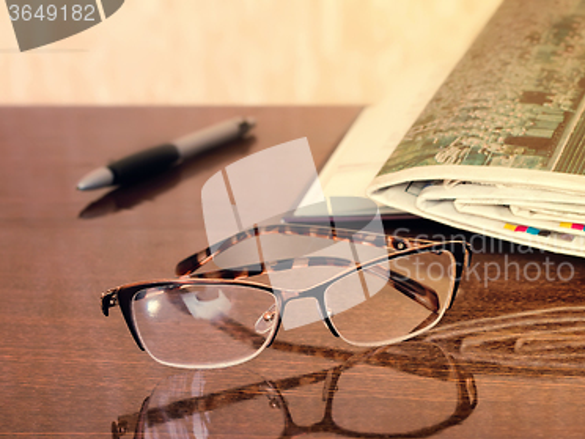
Width of the black pen at pixel column 164, row 154 please. [cm] -> Maybe 1.2 cm.
I need the length of the eyeglasses at pixel column 261, row 304. [cm] -> It measures roughly 13.5 cm.
How big is the eyeglass frame at pixel column 290, row 295 along its longest side, in cm? -> Roughly 14.3 cm.
What is the true 3D distance from the eyeglasses at pixel column 261, row 304 to the eyeglass frame at pixel column 290, row 295, in cm? -> Just about 1.8 cm.
Which is farther from the spot the photo was taken from, the black pen at pixel column 164, row 154 or the eyeglasses at pixel column 261, row 304? -> I think the black pen.
From this vantage point, how far off is the eyeglass frame at pixel column 290, row 295, in cm? -> Estimated at 34.0 cm.
